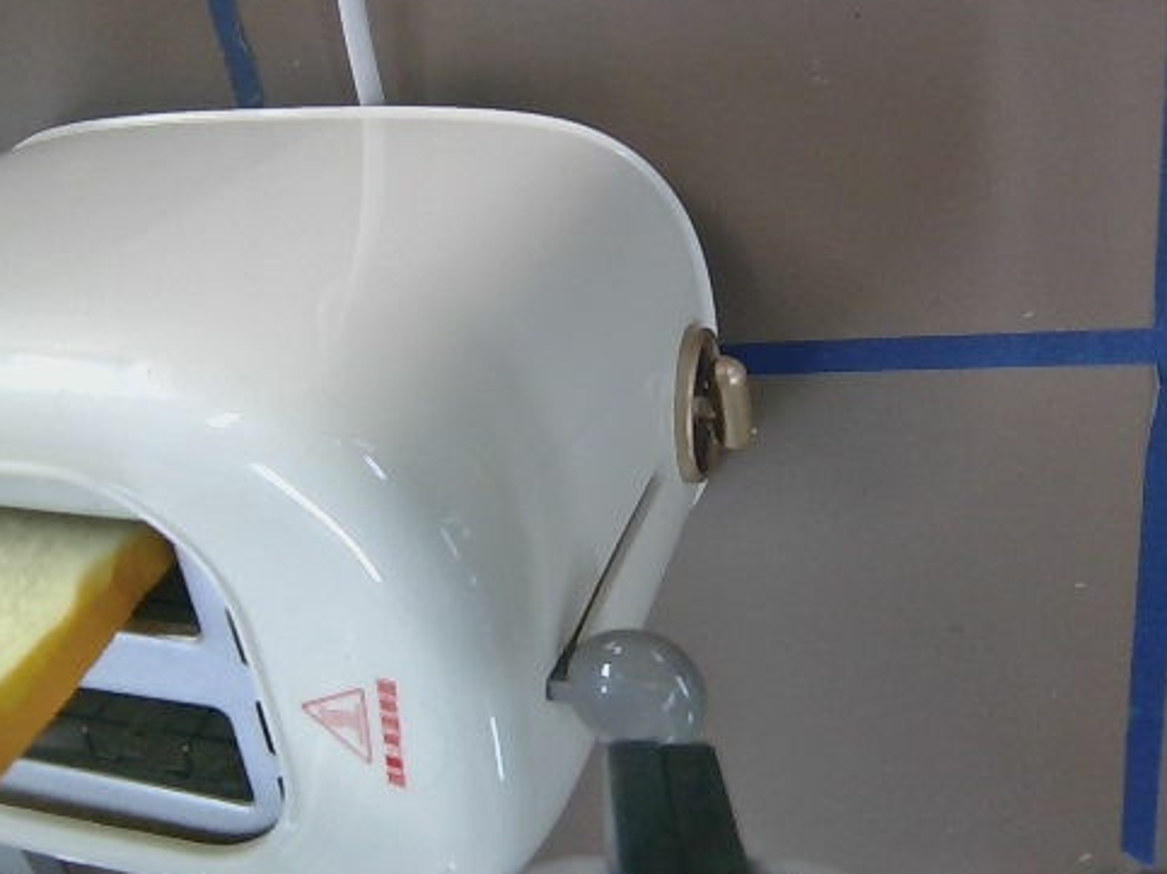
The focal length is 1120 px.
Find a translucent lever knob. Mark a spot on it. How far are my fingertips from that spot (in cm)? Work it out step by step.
Where the fingertips would meet: pixel (660, 812), depth ≈ 16.0 cm
Translucent lever knob: pixel (634, 684), depth ≈ 19.0 cm
Ahead = object depth − fingertip depth = 19.0 − 16.0 = 3.0 cm
Right of the fingertips ≈ -0.2 cm
Down from the fingertips ≈ -1.1 cm
Total distance = √(ahead² + right² + down²) = √(3.0² + (-0.2)² + (-1.1)²) = 3.2 cm
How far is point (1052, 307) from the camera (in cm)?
28.5
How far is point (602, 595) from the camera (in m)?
0.219
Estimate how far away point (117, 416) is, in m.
0.179
